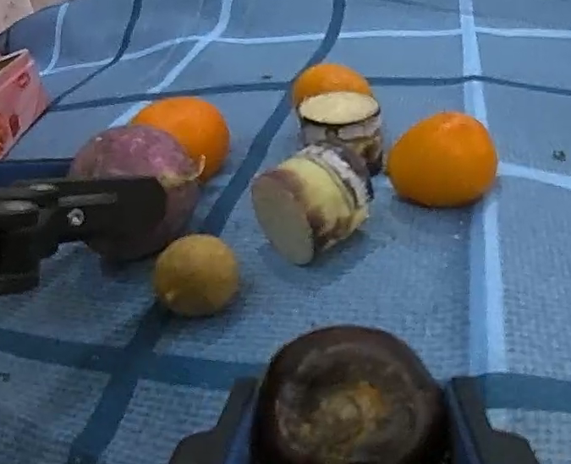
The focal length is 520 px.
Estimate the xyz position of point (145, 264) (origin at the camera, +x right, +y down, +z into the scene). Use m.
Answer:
(-0.053, 0.012, 0.191)

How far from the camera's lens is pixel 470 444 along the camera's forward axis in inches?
3.35

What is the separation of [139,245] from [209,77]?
0.652 feet

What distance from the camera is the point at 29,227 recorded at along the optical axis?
0.101m

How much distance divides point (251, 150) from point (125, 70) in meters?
0.220

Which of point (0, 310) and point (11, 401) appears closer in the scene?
point (11, 401)

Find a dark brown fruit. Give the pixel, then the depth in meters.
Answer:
[353,415], 0.097 meters

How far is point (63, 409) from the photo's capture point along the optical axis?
14.2cm

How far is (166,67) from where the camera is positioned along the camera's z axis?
386 millimetres

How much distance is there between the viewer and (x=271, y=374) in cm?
10.9

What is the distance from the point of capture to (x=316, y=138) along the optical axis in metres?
0.205

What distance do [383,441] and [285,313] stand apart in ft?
0.232

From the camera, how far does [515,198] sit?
0.182m

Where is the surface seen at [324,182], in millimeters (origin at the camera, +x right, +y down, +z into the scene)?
(12, -16, 165)

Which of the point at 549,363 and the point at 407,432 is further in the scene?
the point at 549,363

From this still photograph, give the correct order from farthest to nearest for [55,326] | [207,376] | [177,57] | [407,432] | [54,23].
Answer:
[54,23] → [177,57] → [55,326] → [207,376] → [407,432]

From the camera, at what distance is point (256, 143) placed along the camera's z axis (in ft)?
0.841

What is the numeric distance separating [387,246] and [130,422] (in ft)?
0.334

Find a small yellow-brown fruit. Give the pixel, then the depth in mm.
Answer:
(196, 275), 154 mm
